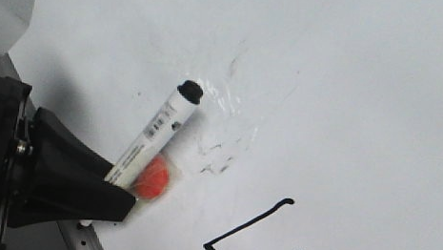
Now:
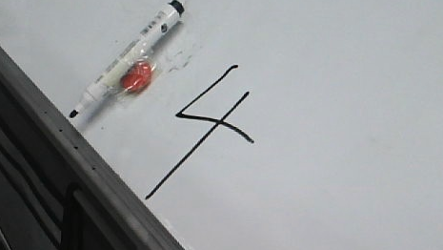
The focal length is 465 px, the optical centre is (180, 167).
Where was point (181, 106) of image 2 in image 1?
[212, 235]
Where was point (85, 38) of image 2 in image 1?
[102, 75]
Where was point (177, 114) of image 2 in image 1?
[206, 246]
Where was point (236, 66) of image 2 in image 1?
[291, 201]
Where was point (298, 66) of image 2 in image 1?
[380, 240]
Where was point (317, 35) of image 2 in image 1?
[417, 198]
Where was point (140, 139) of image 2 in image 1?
out of view
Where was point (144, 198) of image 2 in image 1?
out of view
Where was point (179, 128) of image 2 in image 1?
out of view
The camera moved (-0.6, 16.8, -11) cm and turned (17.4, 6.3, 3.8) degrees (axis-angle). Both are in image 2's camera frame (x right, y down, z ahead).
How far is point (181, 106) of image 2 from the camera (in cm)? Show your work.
Match in image 1: (212, 235)
Lens distortion: small
Without the rotation = (212, 235) rotated by (-17.4, -6.3, -3.8) degrees = (171, 390)
Parallax in y = 390 - 106 = 284 px
Pixels from centre = 390 - 167 = 223 px
Depth = (focal length * move down - pixels from centre * move ahead) / parallax = (465 * 16.8 - 223 * (-11)) / 284 = (7812 - (-2453)) / 284 = 10265 / 284 = 36.1 cm
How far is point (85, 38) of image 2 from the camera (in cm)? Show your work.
Match in image 1: (102, 75)
Lens distortion: small
Without the rotation = (102, 75) rotated by (-17.4, -6.3, -3.8) degrees = (48, 224)
Parallax in y = 224 - 38 = 186 px
Pixels from centre = 224 - 167 = 57 px
Depth = (focal length * move down - pixels from centre * move ahead) / parallax = (465 * 16.8 - 57 * (-11)) / 186 = (7812 - (-627)) / 186 = 8439 / 186 = 45.4 cm
